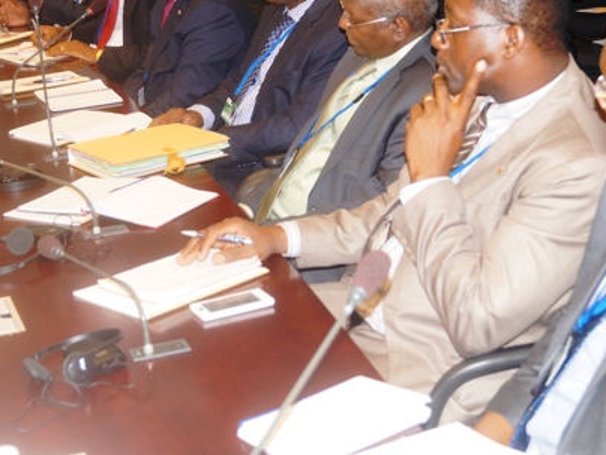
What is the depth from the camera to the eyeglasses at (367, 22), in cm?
244.7
